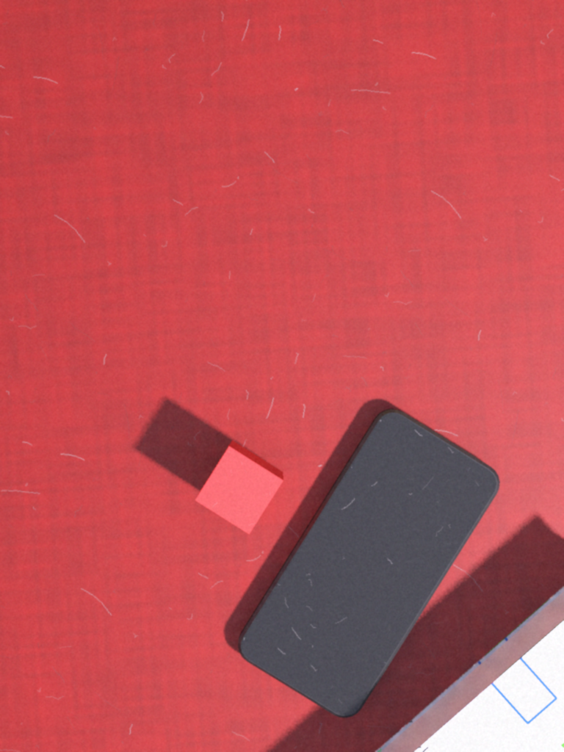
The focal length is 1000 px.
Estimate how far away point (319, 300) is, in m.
0.483
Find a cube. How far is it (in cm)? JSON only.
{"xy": [240, 487], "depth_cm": 45.7}
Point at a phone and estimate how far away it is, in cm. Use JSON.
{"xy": [368, 563], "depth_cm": 47.9}
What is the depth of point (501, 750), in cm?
45.8
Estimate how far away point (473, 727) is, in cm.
45.8
